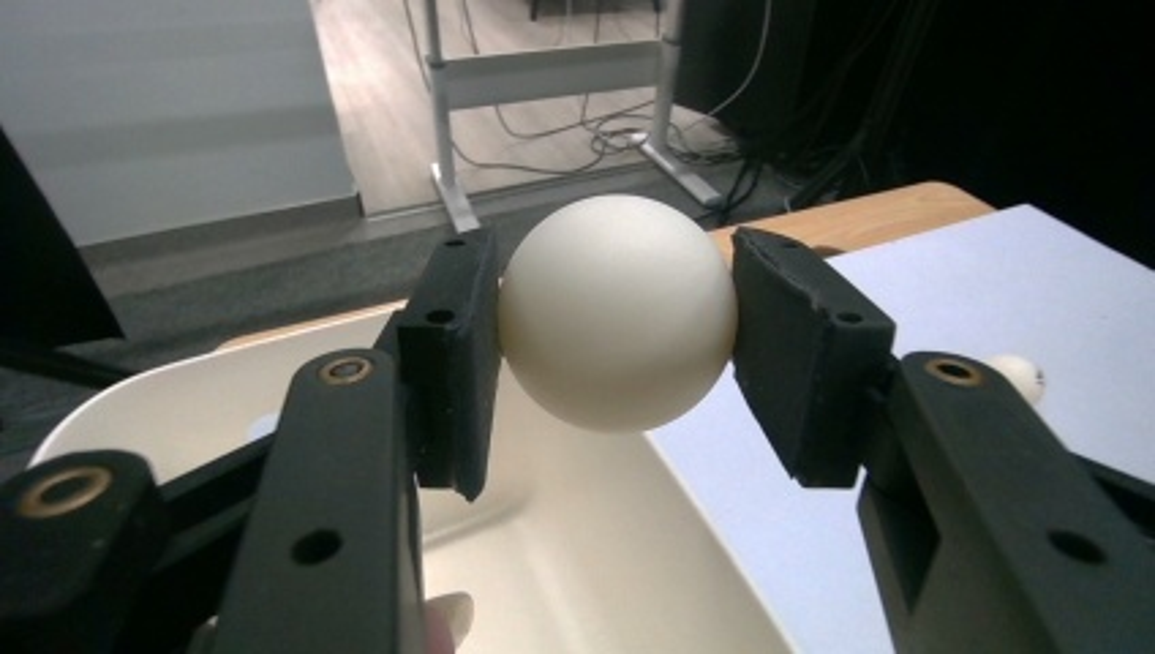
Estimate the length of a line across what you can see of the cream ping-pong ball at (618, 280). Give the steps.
Actual size ≈ 4.5 cm
Endpoints: (618, 197), (618, 429)
Apparent size = 429 - 197 = 232 px
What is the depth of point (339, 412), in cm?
6.9
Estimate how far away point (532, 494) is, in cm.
32.4
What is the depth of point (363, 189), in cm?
196.7
